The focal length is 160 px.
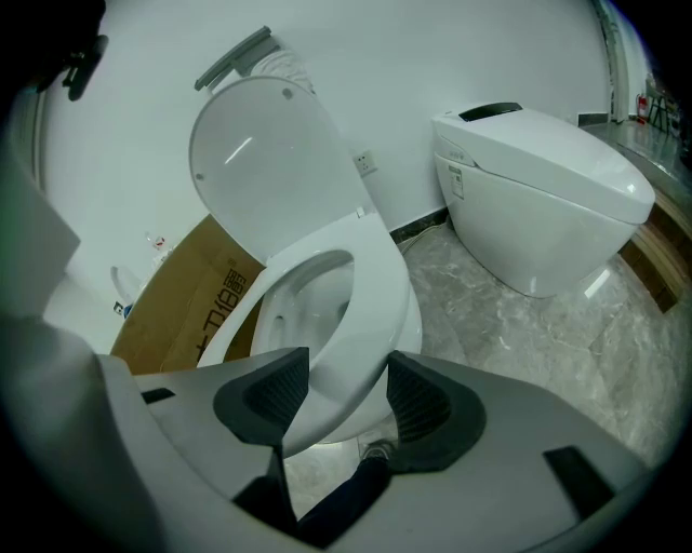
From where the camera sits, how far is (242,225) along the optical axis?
371 mm

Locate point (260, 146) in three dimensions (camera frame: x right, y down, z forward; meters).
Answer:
(-0.182, -0.255, 0.264)

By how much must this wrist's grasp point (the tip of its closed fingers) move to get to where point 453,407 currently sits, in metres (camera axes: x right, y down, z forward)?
(0.040, -0.009, -0.069)

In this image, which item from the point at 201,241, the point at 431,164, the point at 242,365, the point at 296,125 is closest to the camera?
the point at 242,365

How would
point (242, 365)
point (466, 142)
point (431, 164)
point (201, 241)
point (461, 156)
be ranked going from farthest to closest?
point (431, 164) > point (201, 241) > point (461, 156) > point (466, 142) > point (242, 365)

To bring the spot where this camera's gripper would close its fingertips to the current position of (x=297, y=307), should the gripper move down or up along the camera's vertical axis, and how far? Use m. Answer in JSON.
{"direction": "down", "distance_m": 0.052}

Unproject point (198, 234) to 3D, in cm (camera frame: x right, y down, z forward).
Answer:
(-51.8, -12.1, 44.0)

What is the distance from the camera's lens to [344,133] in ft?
1.621

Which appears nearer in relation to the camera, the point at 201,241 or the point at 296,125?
the point at 296,125

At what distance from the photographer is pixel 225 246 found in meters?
0.540

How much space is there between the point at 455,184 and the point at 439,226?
1.339ft

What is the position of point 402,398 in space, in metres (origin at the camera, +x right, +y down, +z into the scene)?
(0.028, 0.067, 0.070)

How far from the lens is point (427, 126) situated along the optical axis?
0.475 metres

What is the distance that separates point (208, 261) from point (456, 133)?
2.754 ft

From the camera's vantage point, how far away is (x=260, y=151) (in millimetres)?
271

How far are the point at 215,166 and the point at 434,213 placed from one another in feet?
2.905

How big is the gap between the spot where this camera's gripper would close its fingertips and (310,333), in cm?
34.9

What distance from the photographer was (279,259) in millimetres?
416

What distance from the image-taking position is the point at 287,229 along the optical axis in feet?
1.291

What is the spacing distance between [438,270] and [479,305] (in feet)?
0.741

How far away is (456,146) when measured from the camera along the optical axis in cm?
33.3

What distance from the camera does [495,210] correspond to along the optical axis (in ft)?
1.077

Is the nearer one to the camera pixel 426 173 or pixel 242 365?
pixel 242 365

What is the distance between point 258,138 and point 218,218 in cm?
22.7

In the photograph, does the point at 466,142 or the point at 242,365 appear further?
the point at 466,142

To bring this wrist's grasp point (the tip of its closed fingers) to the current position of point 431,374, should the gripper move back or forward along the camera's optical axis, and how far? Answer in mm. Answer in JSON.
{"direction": "back", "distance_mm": 49}

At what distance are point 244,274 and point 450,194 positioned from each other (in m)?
0.837
